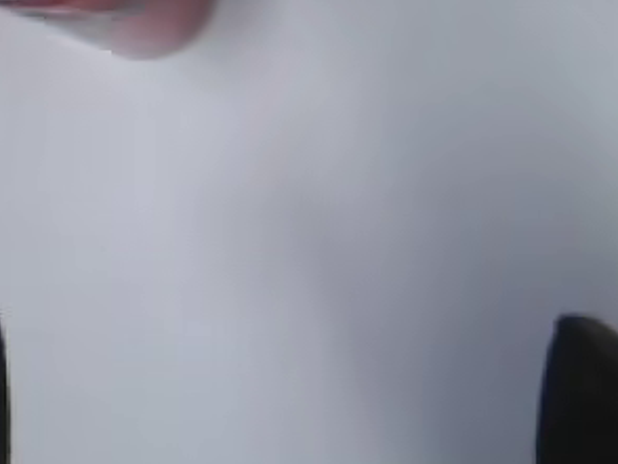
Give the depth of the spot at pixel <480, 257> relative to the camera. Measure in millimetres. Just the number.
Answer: 337
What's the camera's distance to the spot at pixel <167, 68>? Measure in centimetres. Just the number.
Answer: 33.1
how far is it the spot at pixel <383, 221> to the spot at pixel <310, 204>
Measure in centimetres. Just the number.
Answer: 2.4
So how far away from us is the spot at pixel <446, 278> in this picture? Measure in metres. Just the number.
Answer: 0.338
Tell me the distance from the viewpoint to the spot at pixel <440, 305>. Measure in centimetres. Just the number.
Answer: 33.9
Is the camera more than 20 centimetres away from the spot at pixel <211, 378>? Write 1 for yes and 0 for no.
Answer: 1
